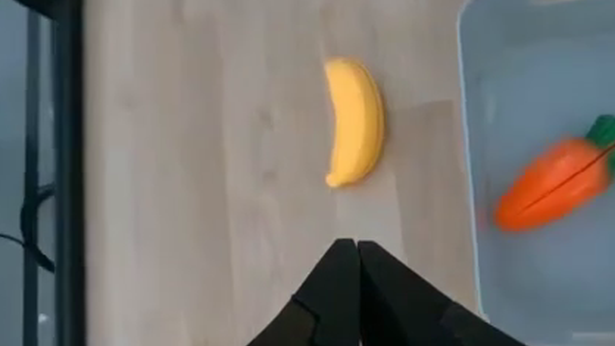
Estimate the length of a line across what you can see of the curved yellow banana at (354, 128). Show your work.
True span ≈ 8.5 cm
Opposite edges: (354, 61), (354, 181)
Span in pixels = 181 - 61 = 120 px
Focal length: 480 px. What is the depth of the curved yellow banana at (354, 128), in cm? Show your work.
Depth = focal length · true span / span in pixels = 480 · 8.5 / 120 = 34.0 cm
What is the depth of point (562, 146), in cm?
27.4
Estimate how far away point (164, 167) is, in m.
0.419
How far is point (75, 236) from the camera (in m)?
0.439
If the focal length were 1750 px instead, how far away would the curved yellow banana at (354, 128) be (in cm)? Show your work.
Depth = focal length · true span / span in pixels = 1750 · 8.5 / 120 = 124.0 cm
